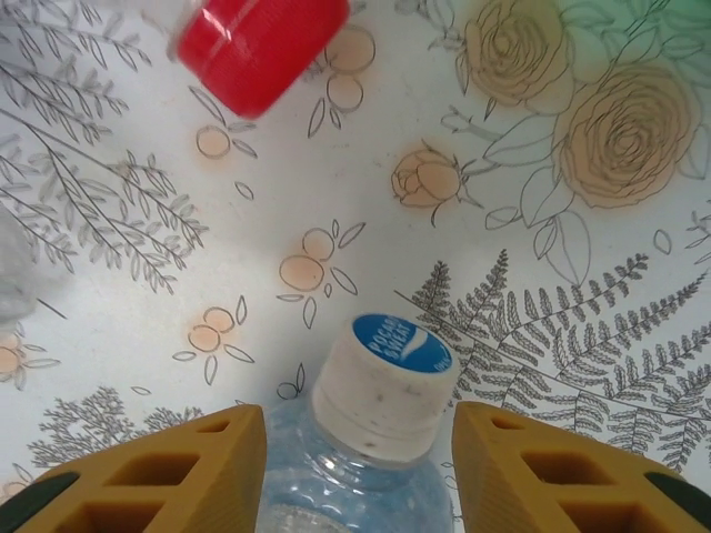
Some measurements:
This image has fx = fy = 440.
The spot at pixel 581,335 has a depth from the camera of 0.143 m.
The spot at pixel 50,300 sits 0.126 m from the camera.
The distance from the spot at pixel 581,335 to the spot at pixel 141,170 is 0.143 m.
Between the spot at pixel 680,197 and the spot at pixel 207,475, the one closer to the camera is the spot at pixel 207,475.
